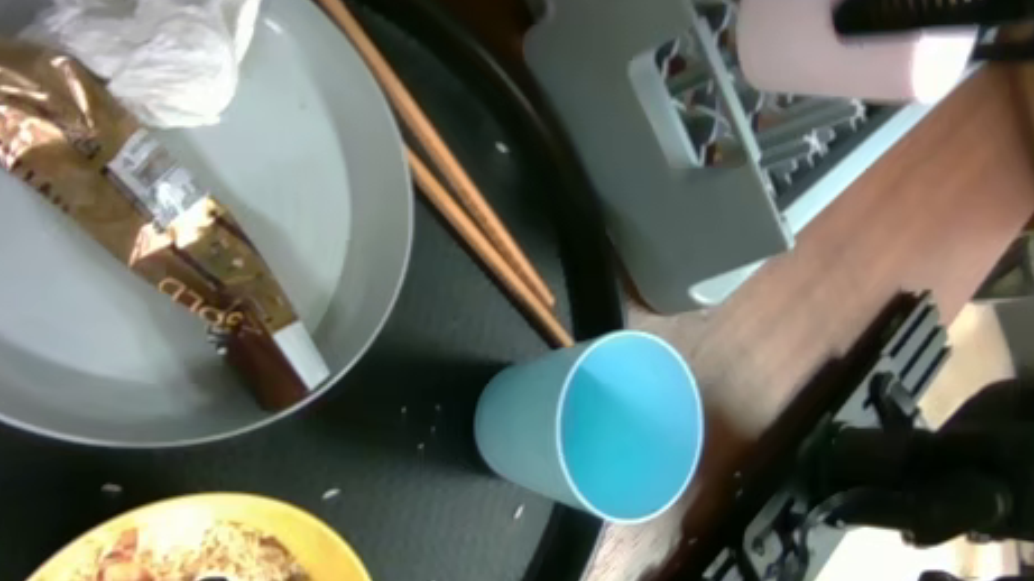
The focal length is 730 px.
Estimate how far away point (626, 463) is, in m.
0.327
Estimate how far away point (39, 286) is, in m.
0.245
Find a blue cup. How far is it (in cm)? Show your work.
Position in the image: (613, 427)
Endpoints: (491, 470), (700, 403)
Apparent span = √((700 - 491)² + (470 - 403)²) = 219 px
Actual span ≈ 10.0 cm
Depth = focal length × actual span / apparent span = 730 × 10.0 / 219 = 33.3 cm
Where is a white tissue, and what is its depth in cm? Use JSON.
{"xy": [155, 10], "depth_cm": 24.6}
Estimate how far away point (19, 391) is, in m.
0.232
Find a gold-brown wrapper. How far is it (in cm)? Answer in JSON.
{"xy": [111, 167], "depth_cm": 24.6}
